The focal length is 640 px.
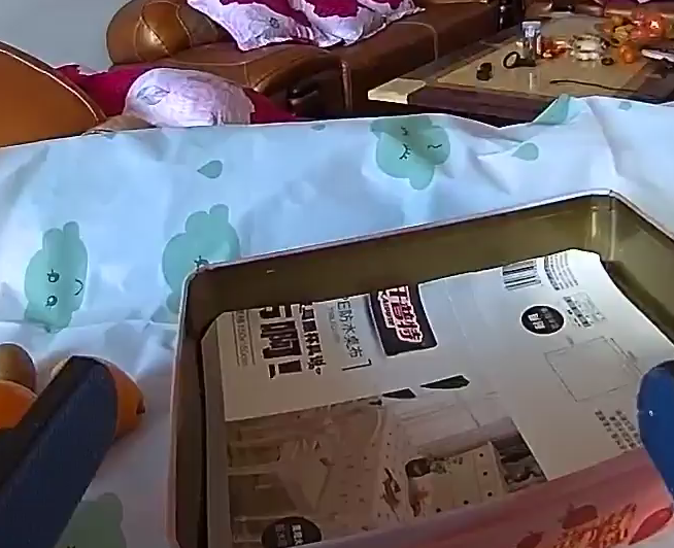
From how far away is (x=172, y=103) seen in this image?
52.21 inches

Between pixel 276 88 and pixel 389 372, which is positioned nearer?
pixel 389 372

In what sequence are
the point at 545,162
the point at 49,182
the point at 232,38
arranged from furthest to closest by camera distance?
the point at 232,38 > the point at 49,182 > the point at 545,162

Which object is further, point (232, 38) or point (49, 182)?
point (232, 38)

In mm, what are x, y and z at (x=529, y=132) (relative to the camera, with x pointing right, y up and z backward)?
(103, 75, -323)

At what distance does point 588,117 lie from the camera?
31.8 centimetres

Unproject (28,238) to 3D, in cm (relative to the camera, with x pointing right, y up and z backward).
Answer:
(-18.3, 1.6, -34.5)

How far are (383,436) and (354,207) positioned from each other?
0.129m

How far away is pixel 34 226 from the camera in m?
0.347

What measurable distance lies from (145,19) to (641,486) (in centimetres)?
261.4

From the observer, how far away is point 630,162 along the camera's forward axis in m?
0.304

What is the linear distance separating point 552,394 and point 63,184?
0.294 metres

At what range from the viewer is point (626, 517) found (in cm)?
15.9

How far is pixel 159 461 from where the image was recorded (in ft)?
0.763

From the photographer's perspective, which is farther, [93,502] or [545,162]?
[545,162]

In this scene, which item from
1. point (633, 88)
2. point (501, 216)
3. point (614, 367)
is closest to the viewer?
point (614, 367)

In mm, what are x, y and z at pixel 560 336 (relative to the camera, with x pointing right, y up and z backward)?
(97, -29, -265)

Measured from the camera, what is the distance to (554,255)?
0.296 m

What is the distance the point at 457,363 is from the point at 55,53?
8.476 ft

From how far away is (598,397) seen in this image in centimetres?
22.9

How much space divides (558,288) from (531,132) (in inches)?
3.53

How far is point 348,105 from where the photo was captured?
231.9cm

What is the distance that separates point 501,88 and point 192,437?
5.165 ft
